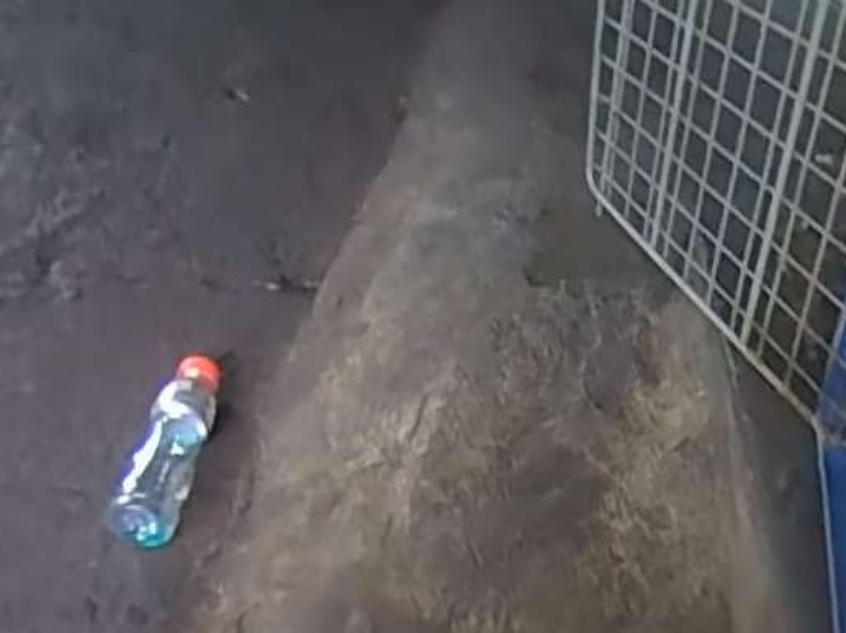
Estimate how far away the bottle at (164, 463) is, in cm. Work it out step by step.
Opposite edges: (212, 359), (132, 543)
Real span ≈ 19.2 cm
Apparent span = √((212 − 132)² + (543 − 359)²) = 201 px
Focal length ≈ 1000 px
Distance = focal length × real span ÷ apparent span = 1000 × 19.2 ÷ 201 = 95.5 cm
